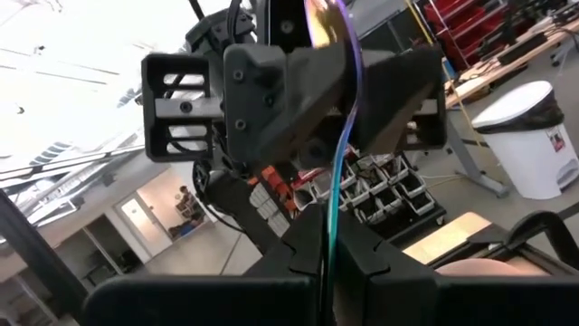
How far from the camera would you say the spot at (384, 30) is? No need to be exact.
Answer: Roughly 4.5 meters
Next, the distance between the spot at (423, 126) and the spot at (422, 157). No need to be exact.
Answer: Roughly 3.6 meters
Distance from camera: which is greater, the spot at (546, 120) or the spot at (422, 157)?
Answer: The spot at (422, 157)
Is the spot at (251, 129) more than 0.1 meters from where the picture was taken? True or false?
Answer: True
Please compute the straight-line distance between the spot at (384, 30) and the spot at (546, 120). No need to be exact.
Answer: Roughly 3.4 meters
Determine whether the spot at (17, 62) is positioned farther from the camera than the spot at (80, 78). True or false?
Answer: False
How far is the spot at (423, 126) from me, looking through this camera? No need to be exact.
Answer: Roughly 0.2 meters
